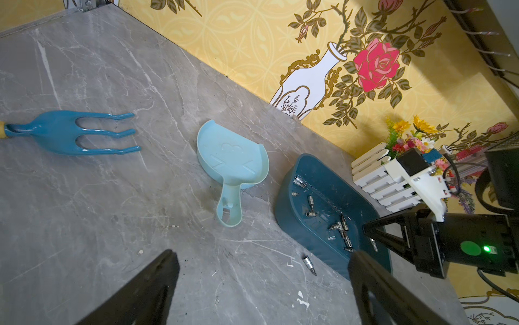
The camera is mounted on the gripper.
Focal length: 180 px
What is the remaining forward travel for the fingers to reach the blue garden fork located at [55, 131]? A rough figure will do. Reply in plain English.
The approach-axis offset between the TCP and the blue garden fork is 146 mm.
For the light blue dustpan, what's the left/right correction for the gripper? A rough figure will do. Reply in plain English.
The lateral offset of the light blue dustpan from the gripper fingertips is 54 mm left.
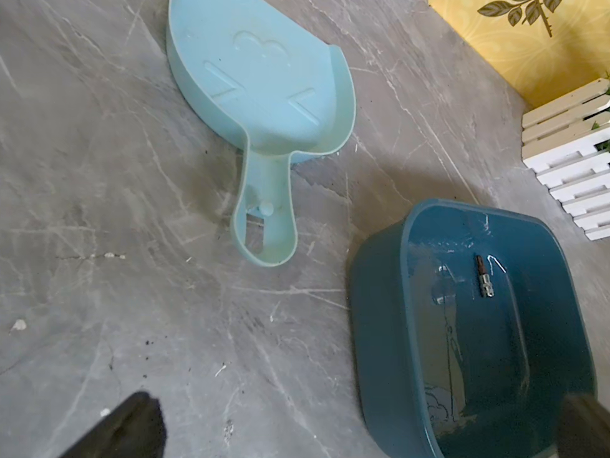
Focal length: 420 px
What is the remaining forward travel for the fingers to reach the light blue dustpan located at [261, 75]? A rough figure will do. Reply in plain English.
The approach-axis offset between the TCP and the light blue dustpan is 241 mm.
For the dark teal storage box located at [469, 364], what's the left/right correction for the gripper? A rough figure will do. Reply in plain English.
The lateral offset of the dark teal storage box from the gripper fingertips is 101 mm right.
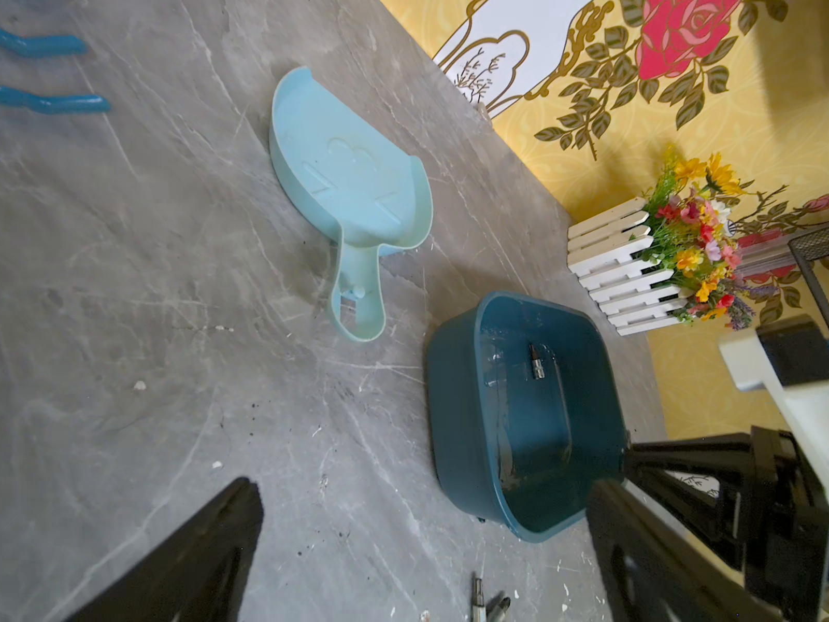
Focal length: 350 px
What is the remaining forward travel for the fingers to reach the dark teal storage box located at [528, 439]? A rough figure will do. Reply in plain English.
The approach-axis offset between the TCP and the dark teal storage box is 199 mm.
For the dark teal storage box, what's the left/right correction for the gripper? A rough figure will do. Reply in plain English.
The lateral offset of the dark teal storage box from the gripper fingertips is 114 mm right.
